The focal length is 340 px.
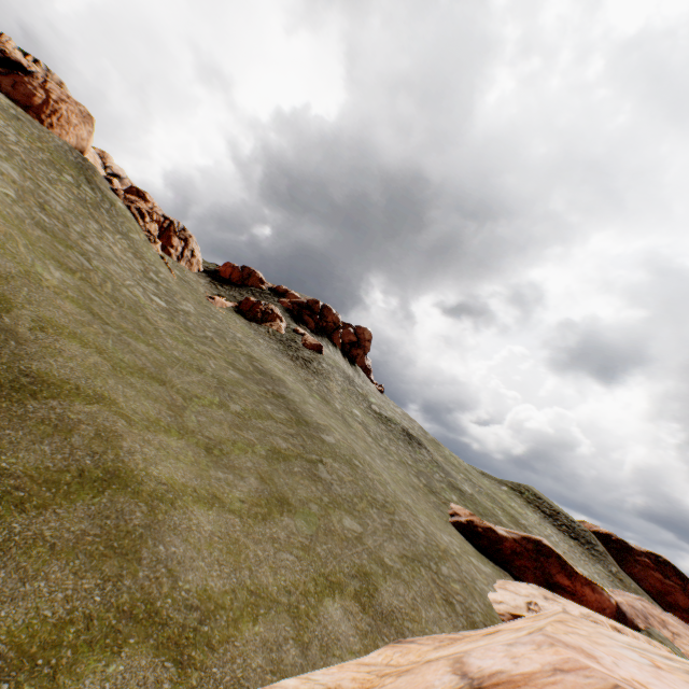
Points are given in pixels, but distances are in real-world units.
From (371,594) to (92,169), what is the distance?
42.3m

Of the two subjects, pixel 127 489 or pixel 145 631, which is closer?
pixel 145 631

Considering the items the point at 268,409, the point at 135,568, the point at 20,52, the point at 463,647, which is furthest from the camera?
the point at 20,52

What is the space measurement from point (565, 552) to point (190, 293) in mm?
52012

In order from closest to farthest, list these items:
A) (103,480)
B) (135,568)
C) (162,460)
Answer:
(135,568) → (103,480) → (162,460)

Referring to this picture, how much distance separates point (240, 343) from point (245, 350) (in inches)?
41.9

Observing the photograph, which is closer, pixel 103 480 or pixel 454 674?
pixel 454 674

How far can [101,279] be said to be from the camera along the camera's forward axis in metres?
18.2

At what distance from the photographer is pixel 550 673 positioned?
194 inches

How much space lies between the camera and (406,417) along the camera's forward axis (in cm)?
5572

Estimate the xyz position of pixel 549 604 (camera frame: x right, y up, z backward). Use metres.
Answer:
(9.64, -12.22, -16.19)

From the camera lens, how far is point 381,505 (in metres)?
17.2

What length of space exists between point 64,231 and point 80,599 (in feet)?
66.5

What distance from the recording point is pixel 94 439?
863 cm

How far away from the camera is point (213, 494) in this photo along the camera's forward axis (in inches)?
407

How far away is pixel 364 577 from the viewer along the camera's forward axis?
37.6 feet

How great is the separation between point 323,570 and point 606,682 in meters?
7.89

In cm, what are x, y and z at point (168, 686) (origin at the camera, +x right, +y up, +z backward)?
(-280, -543, -547)

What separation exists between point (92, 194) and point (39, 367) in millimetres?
26505

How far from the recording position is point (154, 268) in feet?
95.2

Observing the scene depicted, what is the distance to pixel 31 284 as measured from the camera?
39.3ft

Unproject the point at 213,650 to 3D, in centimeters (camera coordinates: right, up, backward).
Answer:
(-244, -570, -641)

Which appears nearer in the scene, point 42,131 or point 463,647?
point 463,647
